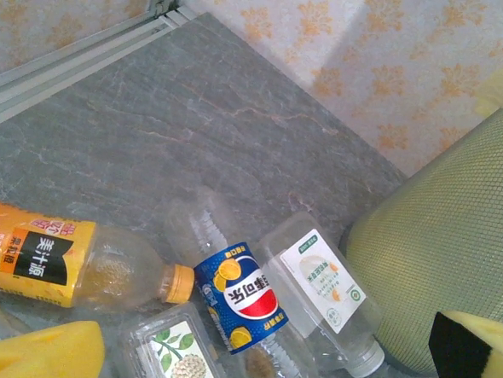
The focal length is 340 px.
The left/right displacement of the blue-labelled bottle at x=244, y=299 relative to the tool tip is 1.7 cm to the left.
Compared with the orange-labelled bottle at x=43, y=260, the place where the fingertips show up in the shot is lower.
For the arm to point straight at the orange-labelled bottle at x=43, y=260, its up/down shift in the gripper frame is 5.2 cm down.
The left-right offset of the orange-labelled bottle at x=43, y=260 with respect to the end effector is 14.1 cm to the left.
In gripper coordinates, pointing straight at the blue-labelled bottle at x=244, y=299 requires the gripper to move down.
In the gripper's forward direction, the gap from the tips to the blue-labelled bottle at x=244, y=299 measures 13.8 cm.
